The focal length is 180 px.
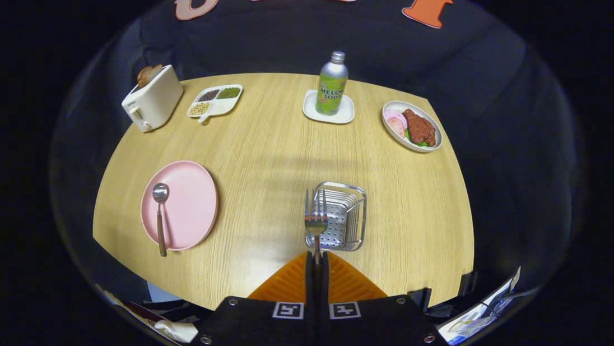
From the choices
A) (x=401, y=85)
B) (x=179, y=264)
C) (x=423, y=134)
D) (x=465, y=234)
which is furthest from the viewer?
(x=401, y=85)

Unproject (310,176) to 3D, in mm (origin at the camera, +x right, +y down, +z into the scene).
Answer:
(6, 9, 360)

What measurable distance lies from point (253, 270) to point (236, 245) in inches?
2.26

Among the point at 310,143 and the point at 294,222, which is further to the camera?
the point at 310,143

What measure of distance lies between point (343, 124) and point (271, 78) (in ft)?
1.097

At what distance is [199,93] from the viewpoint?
49.2cm

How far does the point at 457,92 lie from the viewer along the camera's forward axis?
50.7 cm

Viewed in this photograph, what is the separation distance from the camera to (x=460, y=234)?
0.293 meters

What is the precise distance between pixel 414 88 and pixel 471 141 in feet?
1.353

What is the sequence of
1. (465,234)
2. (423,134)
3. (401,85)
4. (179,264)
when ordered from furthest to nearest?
(401,85)
(423,134)
(465,234)
(179,264)

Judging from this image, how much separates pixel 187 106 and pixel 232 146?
28.7 cm

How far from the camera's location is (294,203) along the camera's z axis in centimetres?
33.1

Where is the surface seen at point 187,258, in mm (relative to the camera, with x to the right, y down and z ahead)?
(-228, 179, 252)

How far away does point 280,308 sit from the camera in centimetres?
6.0

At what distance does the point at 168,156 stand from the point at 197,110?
0.170m

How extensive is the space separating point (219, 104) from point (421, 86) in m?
0.739

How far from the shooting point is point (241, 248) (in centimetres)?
27.8

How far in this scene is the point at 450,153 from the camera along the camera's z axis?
418mm

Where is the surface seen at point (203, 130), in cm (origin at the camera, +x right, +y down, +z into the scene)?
(-26.7, -12.6, 40.9)

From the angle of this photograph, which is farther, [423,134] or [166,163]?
[423,134]

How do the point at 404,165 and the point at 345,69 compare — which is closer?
the point at 345,69

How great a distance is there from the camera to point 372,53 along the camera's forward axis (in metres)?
0.486

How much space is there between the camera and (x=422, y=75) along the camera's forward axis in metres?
0.513
